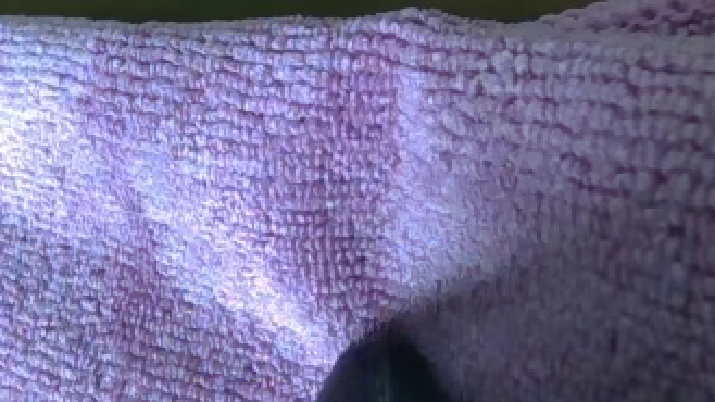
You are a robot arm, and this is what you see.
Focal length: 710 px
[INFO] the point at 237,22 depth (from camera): 0.101 m
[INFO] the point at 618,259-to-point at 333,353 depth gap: 0.025 m
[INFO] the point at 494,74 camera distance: 0.074 m
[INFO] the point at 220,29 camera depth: 0.100 m
